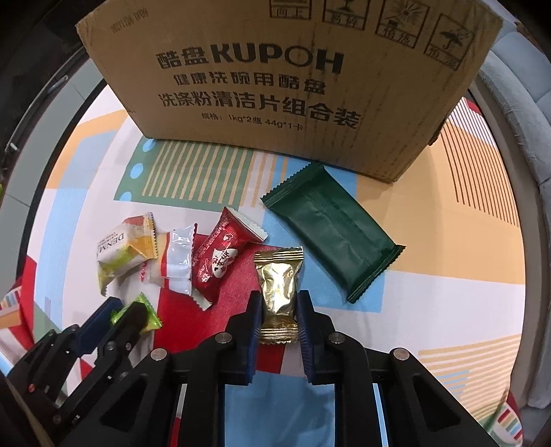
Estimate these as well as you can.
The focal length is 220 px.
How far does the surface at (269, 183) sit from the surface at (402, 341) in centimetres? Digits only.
15.4

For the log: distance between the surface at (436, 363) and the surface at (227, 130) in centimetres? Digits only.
24.4

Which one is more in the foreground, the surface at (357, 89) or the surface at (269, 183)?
surface at (357, 89)

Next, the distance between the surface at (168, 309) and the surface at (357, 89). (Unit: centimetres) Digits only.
18.0

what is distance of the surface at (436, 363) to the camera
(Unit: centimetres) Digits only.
10.7

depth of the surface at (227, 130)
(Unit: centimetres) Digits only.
14.8

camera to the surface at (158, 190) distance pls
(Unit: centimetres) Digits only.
16.6

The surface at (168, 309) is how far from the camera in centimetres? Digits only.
13.4

